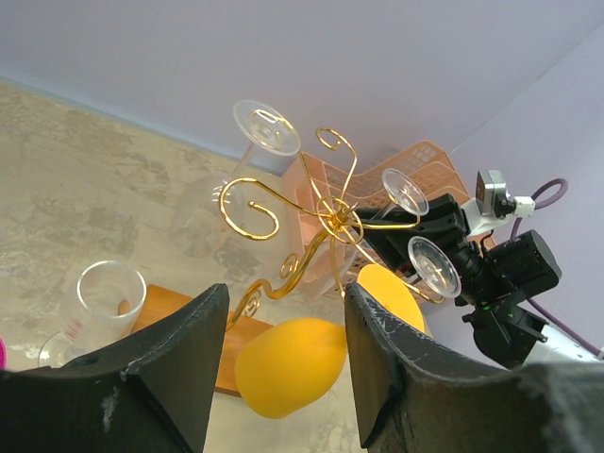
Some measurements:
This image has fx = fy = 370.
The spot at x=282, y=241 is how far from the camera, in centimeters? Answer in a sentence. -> From where the picture was taken, the spot at x=282, y=241 is about 78.5 cm away.
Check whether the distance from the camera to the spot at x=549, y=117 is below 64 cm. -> No
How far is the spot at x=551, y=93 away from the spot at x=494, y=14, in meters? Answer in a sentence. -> Taking depth into account, the spot at x=551, y=93 and the spot at x=494, y=14 are 0.260 m apart.
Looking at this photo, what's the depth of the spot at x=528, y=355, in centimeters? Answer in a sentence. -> From where the picture was taken, the spot at x=528, y=355 is about 43.6 cm away.
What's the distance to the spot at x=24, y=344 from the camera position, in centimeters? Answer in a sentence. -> The camera sees the spot at x=24, y=344 at a depth of 41.3 cm.
